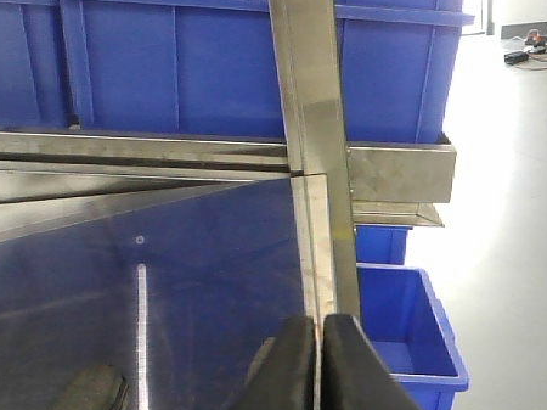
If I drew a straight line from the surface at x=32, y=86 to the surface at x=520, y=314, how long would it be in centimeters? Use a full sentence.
The distance from the surface at x=32, y=86 to the surface at x=520, y=314 is 150.4 cm.
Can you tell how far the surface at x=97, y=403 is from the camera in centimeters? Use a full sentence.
The surface at x=97, y=403 has a depth from the camera of 34.6 cm.
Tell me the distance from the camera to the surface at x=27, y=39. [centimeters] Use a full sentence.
In camera coordinates, the surface at x=27, y=39 has a depth of 74.8 cm.
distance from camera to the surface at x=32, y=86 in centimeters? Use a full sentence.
The camera is separated from the surface at x=32, y=86 by 77.5 cm.
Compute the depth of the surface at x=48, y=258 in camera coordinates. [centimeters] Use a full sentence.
From the viewpoint of this photo, the surface at x=48, y=258 is 54.4 cm away.
